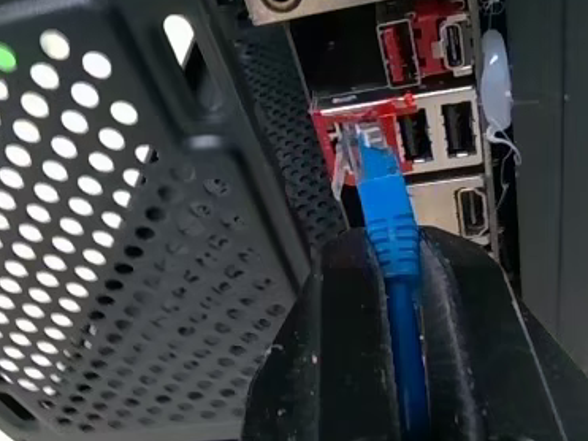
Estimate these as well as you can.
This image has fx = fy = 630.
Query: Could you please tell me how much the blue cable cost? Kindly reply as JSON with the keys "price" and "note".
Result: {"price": null, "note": "The cable's price can't be told from the photo."}
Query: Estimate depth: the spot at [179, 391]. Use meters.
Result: 0.188 metres
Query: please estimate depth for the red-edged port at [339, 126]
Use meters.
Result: 0.120 metres
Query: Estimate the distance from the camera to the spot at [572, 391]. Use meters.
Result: 0.062 metres
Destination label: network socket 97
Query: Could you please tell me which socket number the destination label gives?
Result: The label gives socket number 97.
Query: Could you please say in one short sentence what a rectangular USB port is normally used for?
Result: It is normally used to connect devices to a computer for data or power.
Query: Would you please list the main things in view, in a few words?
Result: Cable, ports, perforated panel, dark gripper fingers.
